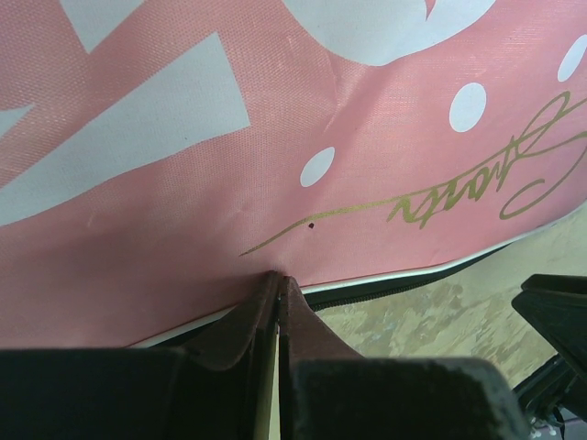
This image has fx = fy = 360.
Query: Give me the depth of point (146, 166). Give it in cm.
Result: approx. 9.9 cm
Query: Please compute the straight-line distance between point (37, 274) and point (514, 246). Give it in cm.
Result: approx. 28.4 cm
Query: I need to know which of point (37, 274) and point (514, 246) is farther from the camera.
Result: point (514, 246)
Query: How far from point (146, 166) is point (24, 139) (cm)?
Result: approx. 2.8 cm
Query: What's farther from the viewpoint: point (24, 139) or point (537, 169)?
Result: point (537, 169)
Query: I want to know how far point (534, 351) is from the camera. Give it in cm.
Result: approx. 38.1 cm
Query: What's the camera depth reading for point (271, 125) (cm)?
Result: approx. 10.8 cm
